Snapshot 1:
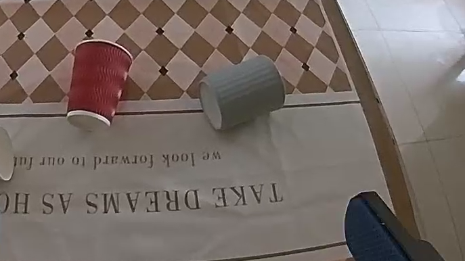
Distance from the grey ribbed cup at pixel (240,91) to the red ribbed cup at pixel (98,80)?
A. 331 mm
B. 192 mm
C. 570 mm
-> B
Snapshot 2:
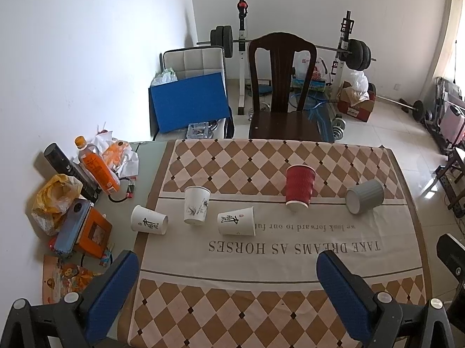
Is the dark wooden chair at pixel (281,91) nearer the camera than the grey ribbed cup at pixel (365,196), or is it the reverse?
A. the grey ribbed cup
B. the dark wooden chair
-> A
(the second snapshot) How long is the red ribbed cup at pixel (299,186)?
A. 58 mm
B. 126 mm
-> B
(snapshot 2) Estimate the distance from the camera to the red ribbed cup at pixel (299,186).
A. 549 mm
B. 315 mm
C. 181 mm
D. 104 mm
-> A
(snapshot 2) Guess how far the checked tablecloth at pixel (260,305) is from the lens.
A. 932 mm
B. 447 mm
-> B
